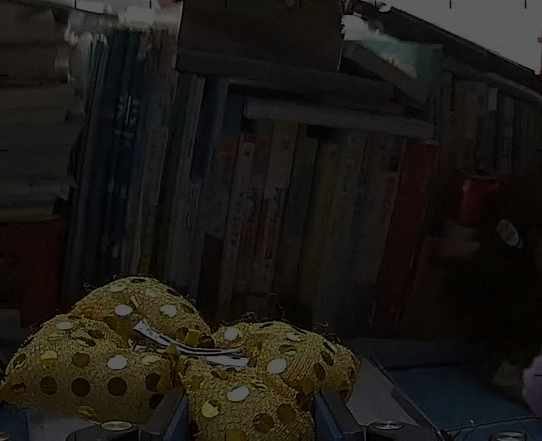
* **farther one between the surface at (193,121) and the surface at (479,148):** the surface at (479,148)
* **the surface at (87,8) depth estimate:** 432 mm
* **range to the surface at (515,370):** 529 mm
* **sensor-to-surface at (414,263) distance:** 598 mm
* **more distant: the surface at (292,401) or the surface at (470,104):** the surface at (470,104)
